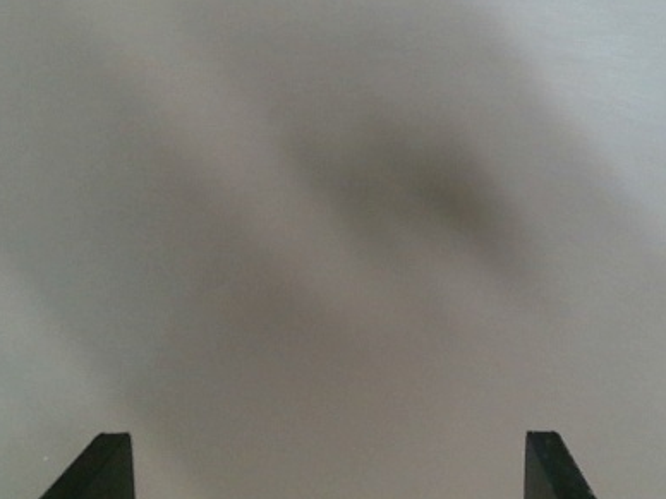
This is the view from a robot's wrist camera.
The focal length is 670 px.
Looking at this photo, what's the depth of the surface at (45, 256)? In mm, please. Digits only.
364
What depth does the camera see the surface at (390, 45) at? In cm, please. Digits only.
28.6
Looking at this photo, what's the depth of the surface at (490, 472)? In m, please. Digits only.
0.338
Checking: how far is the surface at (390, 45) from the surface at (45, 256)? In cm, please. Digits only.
21.5
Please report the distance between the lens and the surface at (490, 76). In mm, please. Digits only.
280
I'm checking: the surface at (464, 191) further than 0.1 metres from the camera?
Yes
